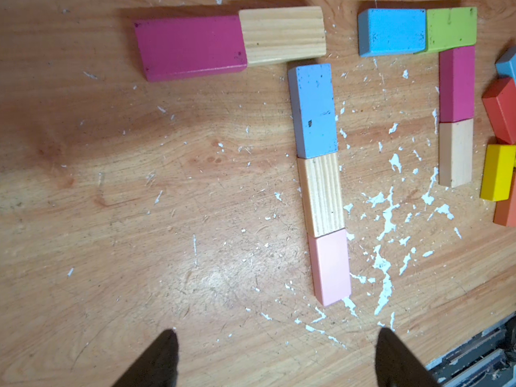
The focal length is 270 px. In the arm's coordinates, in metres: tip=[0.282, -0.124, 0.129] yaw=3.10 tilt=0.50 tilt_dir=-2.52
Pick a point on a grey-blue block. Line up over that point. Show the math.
Grey-blue block: at (311, 87)
Spot straight below the gripper: (216, 239)
Error right in the picture ≈ 0.068 m
Error up in the picture ≈ 0.101 m
Picture right, in the arm's axes = (cos(yaw), sin(yaw)) = (cos(3.10), sin(3.10)) = (-0.999, 0.042)
Picture up, in the arm's axes = (-sin(yaw), cos(yaw)) = (-0.042, -0.999)
Move = error right * picture right + error up * picture up = 0.068 * (-0.999, 0.042) + 0.101 * (-0.042, -0.999) = (-0.072, -0.098) m
Target = tip + move = (0.282, -0.124) + (-0.072, -0.098) = (0.210, -0.222) m
Length of the move = sqrt((-0.072)^2 + (-0.098)^2) = 0.122 m
Lined up before the move (within 0.02 m)? 0.122 >= 0.02, so no
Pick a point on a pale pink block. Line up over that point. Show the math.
Pale pink block: at (329, 262)
Spot straight below the gripper: (216, 239)
Error right in the picture ≈ 0.090 m
Error up in the picture ≈ -0.027 m
Picture right, in the arm's axes = (cos(yaw), sin(yaw)) = (cos(3.10), sin(3.10)) = (-0.999, 0.042)
Picture up, in the arm's axes = (-sin(yaw), cos(yaw)) = (-0.042, -0.999)
Move = error right * picture right + error up * picture up = 0.090 * (-0.999, 0.042) + (-0.027) * (-0.042, -0.999) = (-0.089, 0.031) m
Target = tip + move = (0.282, -0.124) + (-0.089, 0.031) = (0.193, -0.093) m
Length of the move = sqrt((-0.089)^2 + 0.031^2) = 0.094 m
Lined up before the move (within 0.02 m)? 0.094 >= 0.02, so no
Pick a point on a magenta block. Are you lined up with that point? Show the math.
Magenta block: at (196, 45)
Spot straight below the gripper: (216, 239)
Error right in the picture ≈ -0.010 m
Error up in the picture ≈ 0.119 m
Picture right, in the arm's axes = (cos(yaw), sin(yaw)) = (cos(3.10), sin(3.10)) = (-0.999, 0.042)
Picture up, in the arm's axes = (-sin(yaw), cos(yaw)) = (-0.042, -0.999)
Move = error right * picture right + error up * picture up = -0.010 * (-0.999, 0.042) + 0.119 * (-0.042, -0.999) = (0.005, -0.119) m
Target = tip + move = (0.282, -0.124) + (0.005, -0.119) = (0.287, -0.243) m
Length of the move = sqrt(0.005^2 + (-0.119)^2) = 0.119 m
Lined up (within 0.02 m)? 0.119 >= 0.02, so no
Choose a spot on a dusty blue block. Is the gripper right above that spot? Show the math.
Dusty blue block: at (513, 64)
Spot straight below the gripper: (216, 239)
Error right in the picture ≈ 0.301 m
Error up in the picture ≈ 0.137 m
Picture right, in the arm's axes = (cos(yaw), sin(yaw)) = (cos(3.10), sin(3.10)) = (-0.999, 0.042)
Picture up, in the arm's axes = (-sin(yaw), cos(yaw)) = (-0.042, -0.999)
Move = error right * picture right + error up * picture up = 0.301 * (-0.999, 0.042) + 0.137 * (-0.042, -0.999) = (-0.306, -0.124) m
Target = tip + move = (0.282, -0.124) + (-0.306, -0.124) = (-0.024, -0.248) m
Length of the move = sqrt((-0.306)^2 + (-0.124)^2) = 0.330 m
Lined up (within 0.02 m)? 0.330 >= 0.02, so no
